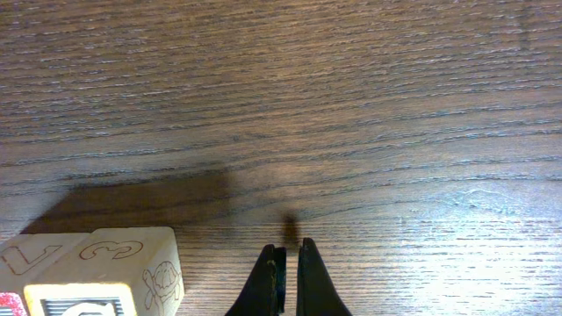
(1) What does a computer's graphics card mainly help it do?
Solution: Draw images on the screen
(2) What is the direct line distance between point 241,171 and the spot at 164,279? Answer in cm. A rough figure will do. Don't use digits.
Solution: four centimetres
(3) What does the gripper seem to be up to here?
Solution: Handling lettered toy blocks
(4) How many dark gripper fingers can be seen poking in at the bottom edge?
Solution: Two
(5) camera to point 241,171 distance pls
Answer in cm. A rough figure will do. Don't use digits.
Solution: ten centimetres
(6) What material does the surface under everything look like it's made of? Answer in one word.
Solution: Wood
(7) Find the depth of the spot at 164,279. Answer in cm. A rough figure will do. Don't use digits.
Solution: nine centimetres
